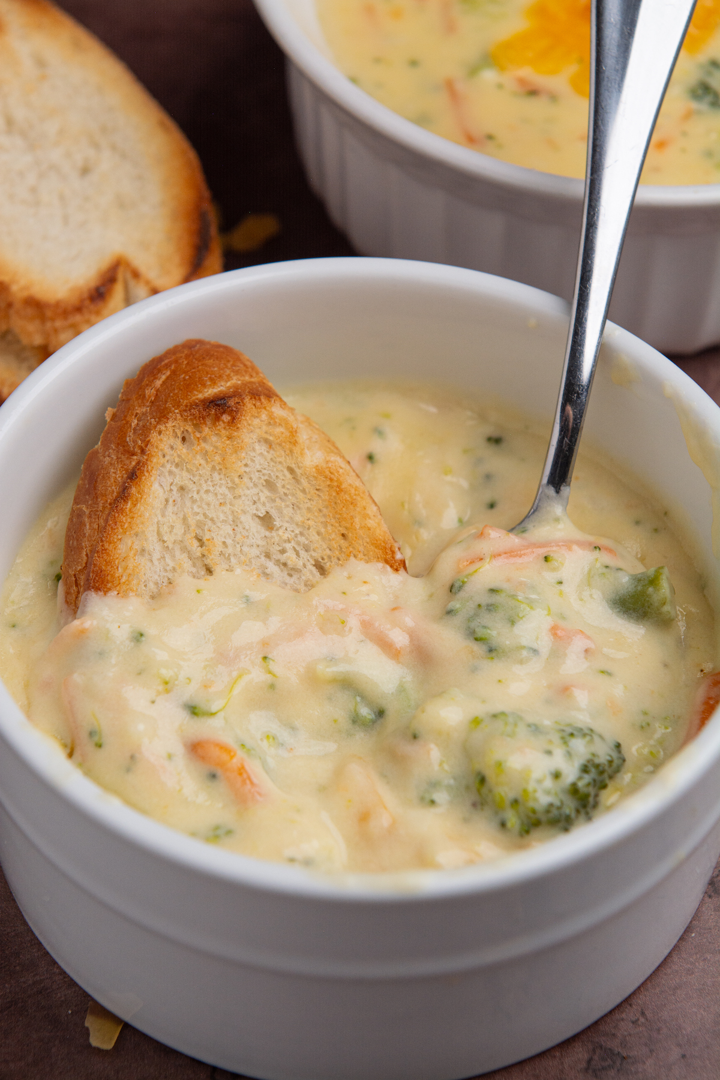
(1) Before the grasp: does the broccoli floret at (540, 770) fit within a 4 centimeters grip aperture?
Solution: yes
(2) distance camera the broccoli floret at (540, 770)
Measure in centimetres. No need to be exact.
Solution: 28
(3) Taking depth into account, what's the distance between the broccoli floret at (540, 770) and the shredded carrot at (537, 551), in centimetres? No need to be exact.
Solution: 5
